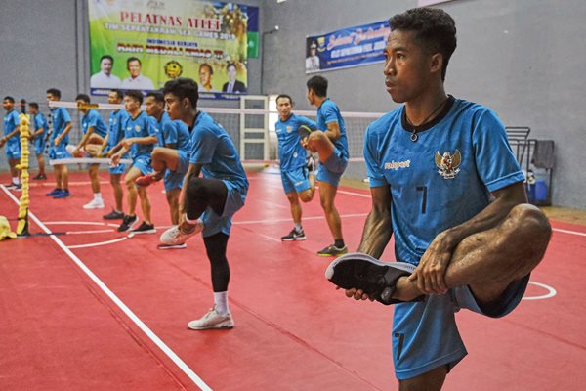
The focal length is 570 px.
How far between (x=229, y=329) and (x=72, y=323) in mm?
1223

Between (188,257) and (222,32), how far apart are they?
15209 millimetres

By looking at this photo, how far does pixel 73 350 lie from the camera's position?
387 cm

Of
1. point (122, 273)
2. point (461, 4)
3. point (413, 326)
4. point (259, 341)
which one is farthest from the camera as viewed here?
point (461, 4)

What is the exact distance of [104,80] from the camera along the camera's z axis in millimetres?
18484

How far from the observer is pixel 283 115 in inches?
311

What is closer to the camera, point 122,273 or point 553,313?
point 553,313

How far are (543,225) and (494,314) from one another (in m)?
0.55

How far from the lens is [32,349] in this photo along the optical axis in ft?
12.7

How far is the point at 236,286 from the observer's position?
554 cm

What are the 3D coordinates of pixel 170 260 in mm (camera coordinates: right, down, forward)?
(-1415, 750, 6555)

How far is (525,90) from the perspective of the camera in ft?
38.0

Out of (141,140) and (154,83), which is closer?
(141,140)

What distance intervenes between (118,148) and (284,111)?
8.85 ft

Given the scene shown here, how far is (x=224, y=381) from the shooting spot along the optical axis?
3.40 meters

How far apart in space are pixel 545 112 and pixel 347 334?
28.8 feet

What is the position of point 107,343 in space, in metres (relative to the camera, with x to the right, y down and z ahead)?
(-1.30, 1.04, 3.99)

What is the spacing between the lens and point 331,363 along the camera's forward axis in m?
3.68

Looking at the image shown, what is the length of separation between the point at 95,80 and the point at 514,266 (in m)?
18.7

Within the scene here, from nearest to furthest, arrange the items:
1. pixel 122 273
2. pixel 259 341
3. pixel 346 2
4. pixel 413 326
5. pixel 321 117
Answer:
pixel 413 326 → pixel 259 341 → pixel 122 273 → pixel 321 117 → pixel 346 2

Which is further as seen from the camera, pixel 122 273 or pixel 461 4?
pixel 461 4

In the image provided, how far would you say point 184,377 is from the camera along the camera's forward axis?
341 cm

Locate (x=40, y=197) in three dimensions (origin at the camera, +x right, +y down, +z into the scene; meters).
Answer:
(-5.22, 0.05, 11.74)
